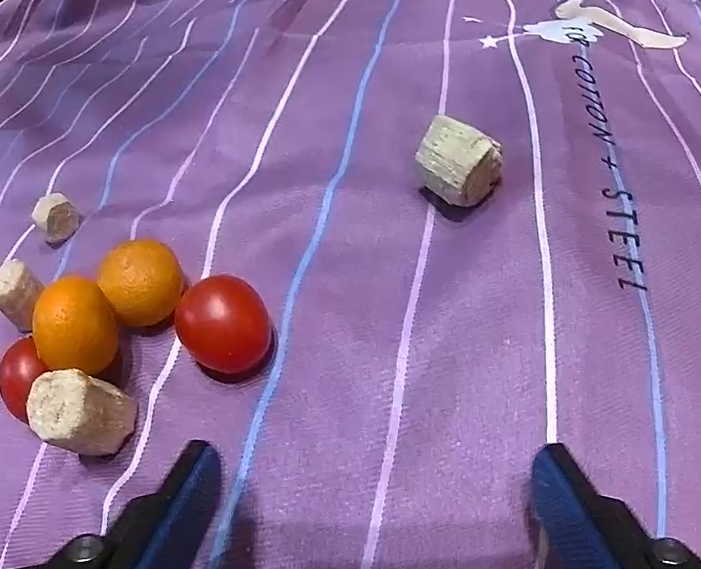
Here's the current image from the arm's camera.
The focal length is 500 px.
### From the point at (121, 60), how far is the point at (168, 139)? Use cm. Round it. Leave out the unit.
17

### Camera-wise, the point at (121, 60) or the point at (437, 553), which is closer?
point at (437, 553)

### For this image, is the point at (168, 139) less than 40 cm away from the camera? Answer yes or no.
Yes

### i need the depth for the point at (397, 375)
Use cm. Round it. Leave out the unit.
16

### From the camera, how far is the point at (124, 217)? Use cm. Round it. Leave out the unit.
22

